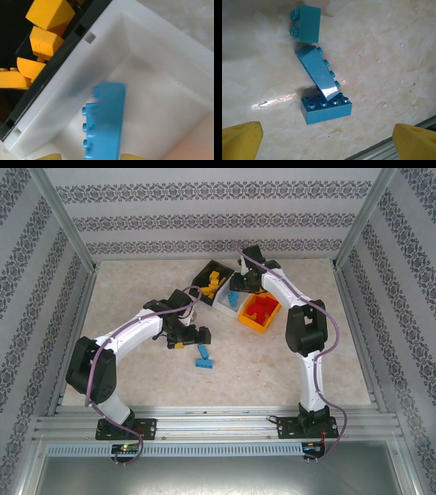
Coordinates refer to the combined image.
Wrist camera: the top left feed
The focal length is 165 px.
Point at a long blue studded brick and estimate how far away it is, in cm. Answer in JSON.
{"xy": [104, 123], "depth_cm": 15.0}
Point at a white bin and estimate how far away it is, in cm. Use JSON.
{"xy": [156, 53], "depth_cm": 11.9}
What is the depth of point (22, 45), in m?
0.221
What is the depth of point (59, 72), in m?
0.116
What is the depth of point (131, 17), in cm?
10.2
